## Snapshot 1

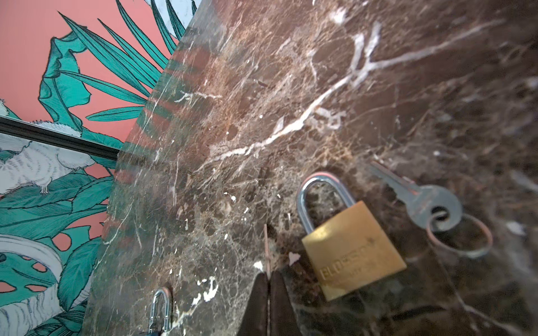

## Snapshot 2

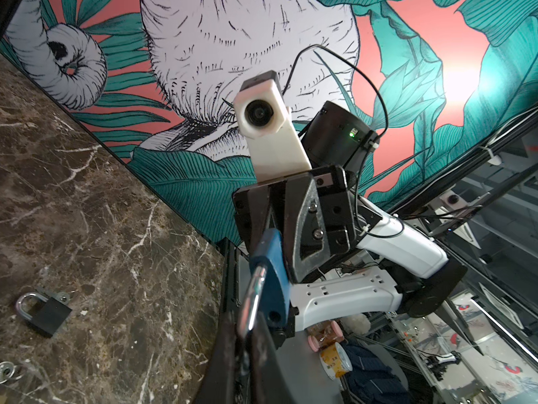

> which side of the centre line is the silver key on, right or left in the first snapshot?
Right
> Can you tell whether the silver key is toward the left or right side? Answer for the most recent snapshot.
Left
